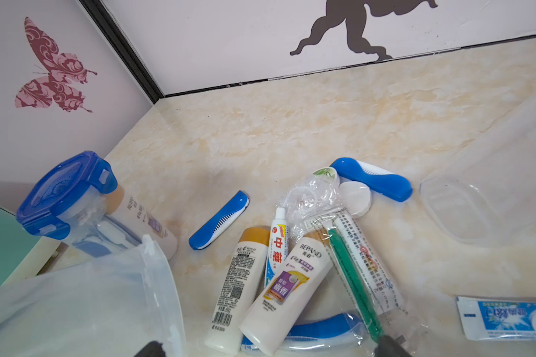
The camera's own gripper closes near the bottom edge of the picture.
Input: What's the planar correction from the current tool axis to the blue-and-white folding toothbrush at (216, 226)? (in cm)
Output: Move 7.4 cm left and 7.5 cm down.
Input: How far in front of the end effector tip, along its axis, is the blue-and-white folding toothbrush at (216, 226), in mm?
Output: 226 mm or so.
